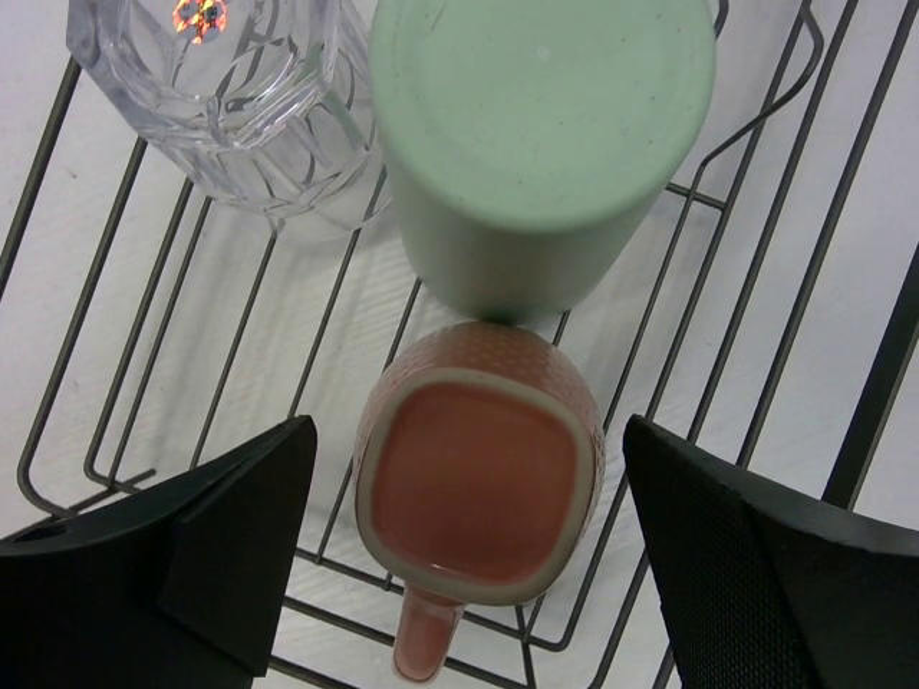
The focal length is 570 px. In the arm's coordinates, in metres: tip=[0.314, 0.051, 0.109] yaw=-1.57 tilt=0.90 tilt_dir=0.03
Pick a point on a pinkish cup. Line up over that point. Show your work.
Pinkish cup: pixel (477, 495)
Going straight down, the gripper lands at: (465, 421)
Error right in the image ≈ 0.004 m
Error up in the image ≈ -0.013 m
Image right, in the arm's axes = (cos(yaw), sin(yaw)) = (cos(-1.57), sin(-1.57)) = (0.001, -1.000)
Image up, in the arm's axes = (-sin(yaw), cos(yaw)) = (1.000, 0.001)
Move = error right × image right + error up × image up = 0.004 × (0.001, -1.000) + (-0.013) × (1.000, 0.001) = (-0.013, -0.004) m
Goal = tip + move = (0.314, 0.051) + (-0.013, -0.004) = (0.301, 0.047) m
Distance to move = √((-0.013)² + (-0.004)²) = 0.014 m
Lined up before the move (within 0.02 m)? 0.014 < 0.02, so yes
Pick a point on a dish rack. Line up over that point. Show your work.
Dish rack: pixel (869, 395)
Going straight down, the gripper lands at: (465, 421)
Error right in the image ≈ 0.103 m
Error up in the image ≈ 0.008 m
Image right, in the arm's axes = (cos(yaw), sin(yaw)) = (cos(-1.57), sin(-1.57)) = (0.001, -1.000)
Image up, in the arm's axes = (-sin(yaw), cos(yaw)) = (1.000, 0.001)
Move = error right × image right + error up × image up = 0.103 × (0.001, -1.000) + 0.008 × (1.000, 0.001) = (0.008, -0.103) m
Goal = tip + move = (0.314, 0.051) + (0.008, -0.103) = (0.322, -0.052) m
Distance to move = √(0.008² + (-0.103)²) = 0.103 m
Lined up before the move (within 0.02 m)? 0.103 ≥ 0.02, so no
